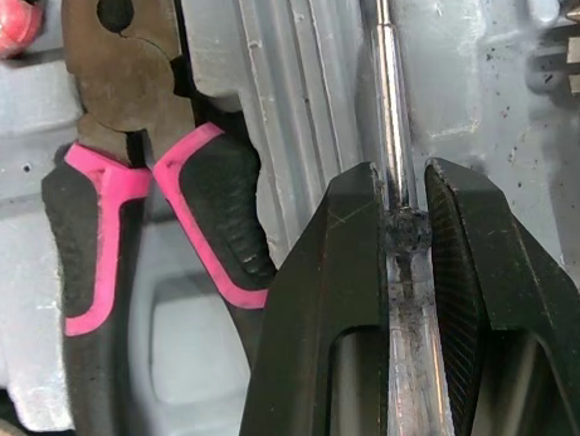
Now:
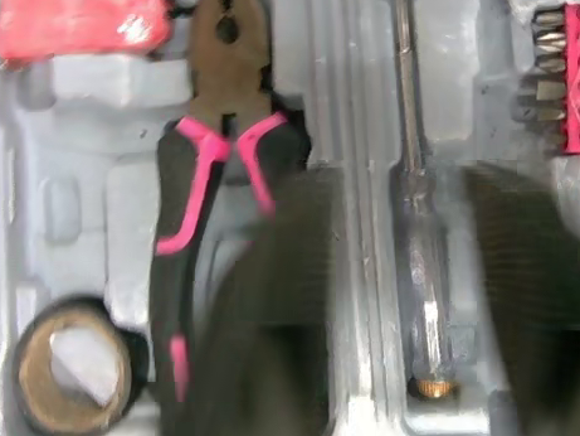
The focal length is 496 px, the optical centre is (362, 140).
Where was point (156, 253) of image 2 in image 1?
[66, 335]
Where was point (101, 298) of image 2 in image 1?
[6, 393]
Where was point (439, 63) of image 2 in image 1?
[427, 26]
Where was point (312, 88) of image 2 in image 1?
[250, 83]
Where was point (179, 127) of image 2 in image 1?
[69, 159]
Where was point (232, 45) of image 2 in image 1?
[124, 33]
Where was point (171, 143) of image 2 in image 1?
[60, 183]
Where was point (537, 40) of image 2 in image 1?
out of view
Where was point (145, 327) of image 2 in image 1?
[69, 429]
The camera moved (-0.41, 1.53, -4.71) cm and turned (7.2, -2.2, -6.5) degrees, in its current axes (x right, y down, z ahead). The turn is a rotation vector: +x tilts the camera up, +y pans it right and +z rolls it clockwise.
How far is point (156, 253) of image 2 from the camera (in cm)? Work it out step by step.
In image 1: (66, 335)
Lens distortion: too large to triangulate
Depth ~ 15.5 cm
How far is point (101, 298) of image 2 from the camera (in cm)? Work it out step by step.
In image 1: (6, 393)
Lens distortion: too large to triangulate
Depth ~ 16.5 cm
